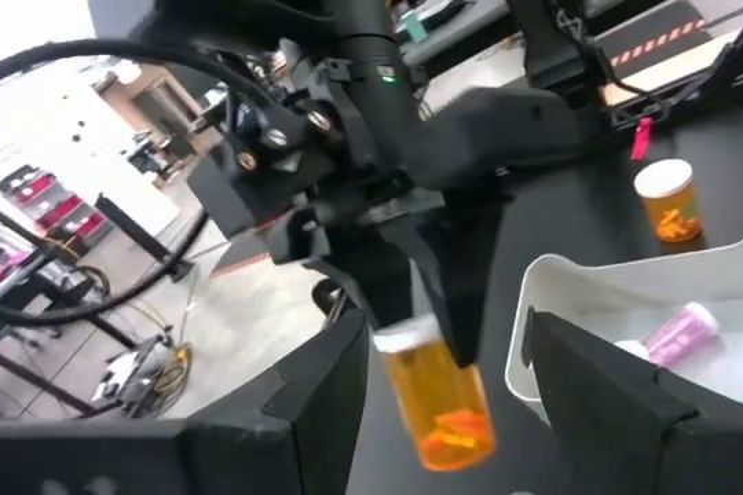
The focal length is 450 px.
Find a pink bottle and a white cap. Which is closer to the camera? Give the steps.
Pink bottle: pixel (690, 329), depth ≈ 32.9 cm
White cap: pixel (662, 179), depth ≈ 39.2 cm
Compare the depths: 32.9 < 39.2
Closer: pink bottle
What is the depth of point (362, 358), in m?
0.095
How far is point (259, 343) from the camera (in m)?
2.505
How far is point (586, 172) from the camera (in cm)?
56.6
